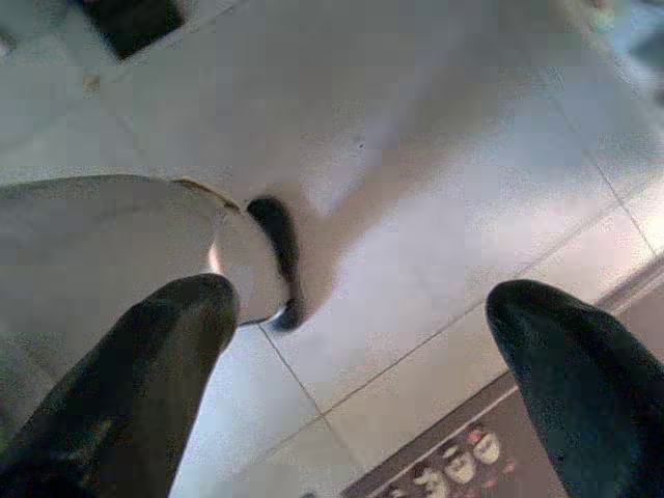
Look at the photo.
How far is the point at x=559, y=154 from me, looking through this camera? Roughly is fine.
23 inches

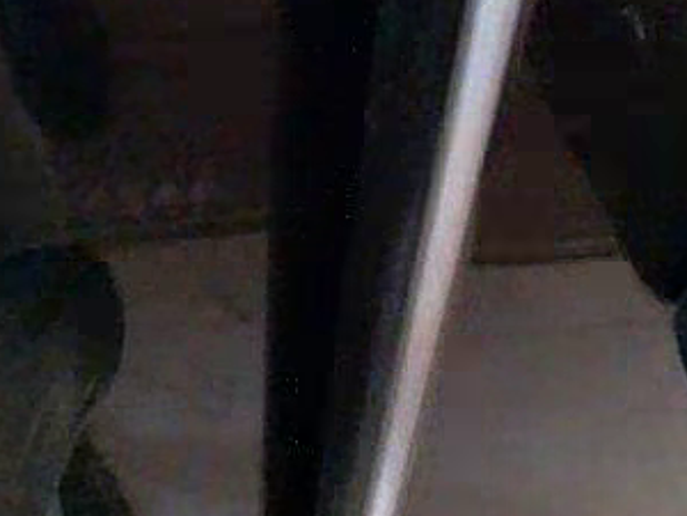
How far is the point at x=456, y=276 from me, looking through this camera? Roughly is fine.
4 inches

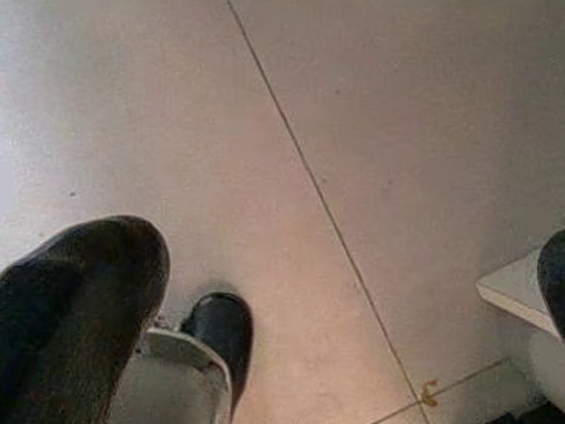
How far is the point at x=244, y=246 from me, looking through this camera? Roughly is fine.
24 inches

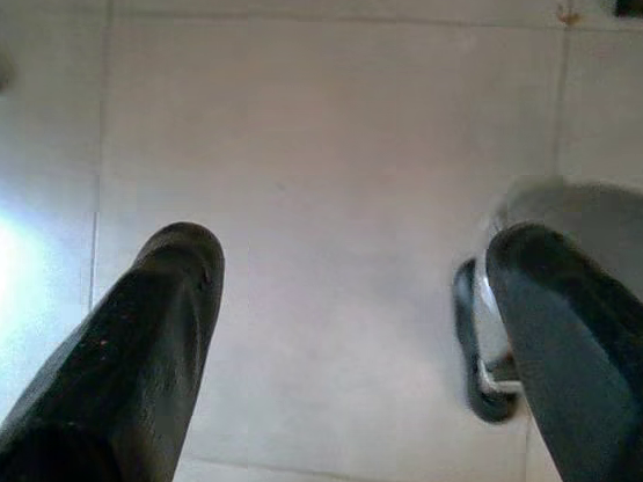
How far is the point at x=204, y=457 from me, looking through this camera? Roughly is fine.
24 inches

